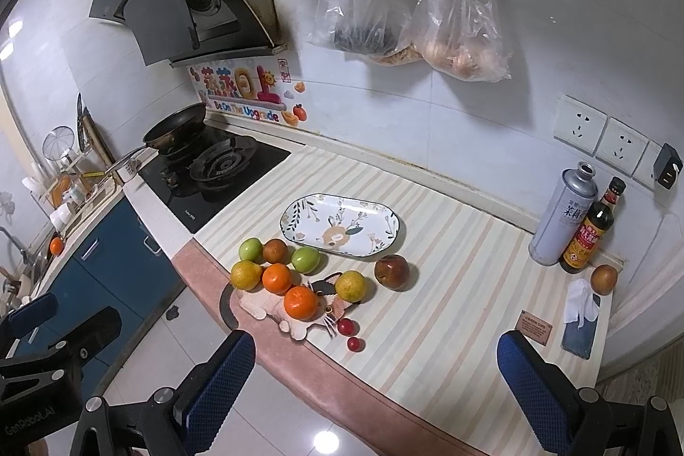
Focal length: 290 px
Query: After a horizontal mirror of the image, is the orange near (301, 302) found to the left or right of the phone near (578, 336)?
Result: Right
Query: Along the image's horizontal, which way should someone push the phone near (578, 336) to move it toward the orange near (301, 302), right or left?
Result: Left
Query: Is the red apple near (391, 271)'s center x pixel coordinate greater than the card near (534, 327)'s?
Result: No
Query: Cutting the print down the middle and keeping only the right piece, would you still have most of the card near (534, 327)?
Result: Yes
